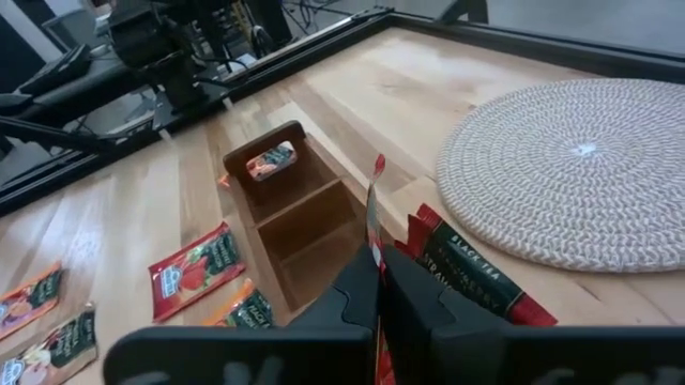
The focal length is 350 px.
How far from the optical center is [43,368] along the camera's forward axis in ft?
0.82

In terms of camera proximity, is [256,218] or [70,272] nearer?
[256,218]

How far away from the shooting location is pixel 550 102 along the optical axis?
29.1cm

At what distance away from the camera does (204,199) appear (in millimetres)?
365

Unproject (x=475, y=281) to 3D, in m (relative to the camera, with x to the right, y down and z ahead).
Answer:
(0.046, 0.030, 0.120)

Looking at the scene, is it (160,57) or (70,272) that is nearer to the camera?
(70,272)

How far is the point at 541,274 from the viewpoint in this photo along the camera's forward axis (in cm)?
19.2

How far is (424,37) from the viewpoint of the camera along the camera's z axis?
0.51 m

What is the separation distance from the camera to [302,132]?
0.944 ft

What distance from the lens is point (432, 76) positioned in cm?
41.2

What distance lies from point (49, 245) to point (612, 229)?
1.747ft

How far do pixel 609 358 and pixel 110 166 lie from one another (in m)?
0.63

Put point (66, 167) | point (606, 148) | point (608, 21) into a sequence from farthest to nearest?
point (608, 21)
point (66, 167)
point (606, 148)

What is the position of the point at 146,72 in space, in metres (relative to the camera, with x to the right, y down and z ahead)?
(-0.287, -0.179, 0.503)

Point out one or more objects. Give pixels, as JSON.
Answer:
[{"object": "thin red tea bag", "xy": [375, 218]}]

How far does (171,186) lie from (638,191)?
432mm

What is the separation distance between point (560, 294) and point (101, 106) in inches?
39.27

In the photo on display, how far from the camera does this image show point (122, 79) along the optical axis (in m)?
0.83
